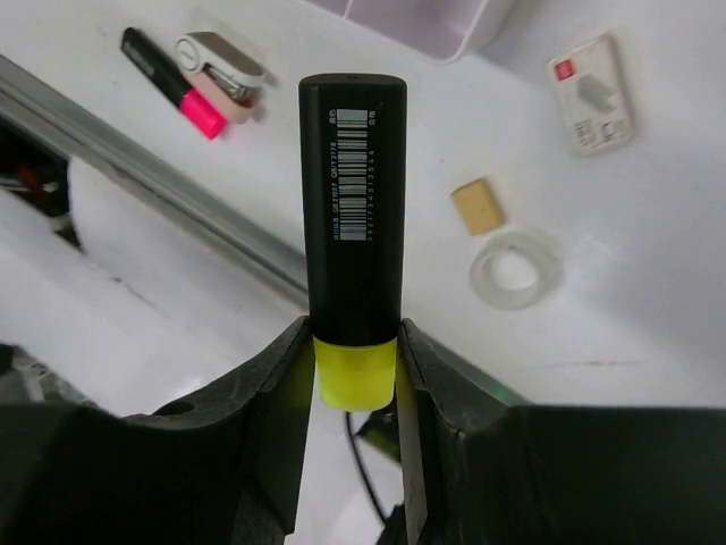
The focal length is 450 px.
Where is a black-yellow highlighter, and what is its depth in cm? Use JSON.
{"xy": [352, 112], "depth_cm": 9.7}
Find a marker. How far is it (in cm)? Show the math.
Pixel: (150, 59)
Endpoints: (124, 34), (221, 131)
Apparent size = sqrt((221 - 124)^2 + (131 - 34)^2) = 137 px
Actual size ≈ 10.6 cm
Distance = focal length * actual size / apparent size = 450 * 10.6 / 137 = 34.8 cm
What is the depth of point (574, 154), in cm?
25.9
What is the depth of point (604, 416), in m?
0.033
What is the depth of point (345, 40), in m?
0.286
